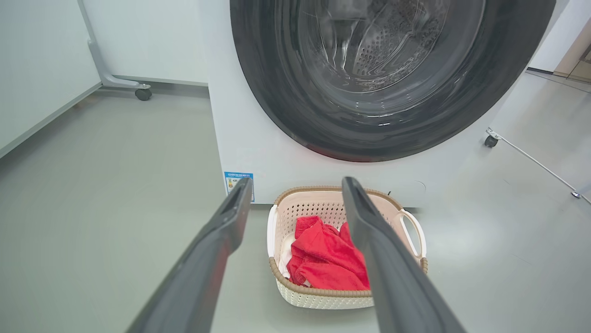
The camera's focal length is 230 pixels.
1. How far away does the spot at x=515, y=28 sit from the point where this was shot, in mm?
336
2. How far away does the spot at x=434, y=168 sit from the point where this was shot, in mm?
561
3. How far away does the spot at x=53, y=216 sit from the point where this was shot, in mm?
550
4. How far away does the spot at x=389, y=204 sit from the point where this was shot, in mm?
521
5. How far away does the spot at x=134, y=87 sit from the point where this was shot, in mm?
1117
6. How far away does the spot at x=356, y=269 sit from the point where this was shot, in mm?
443
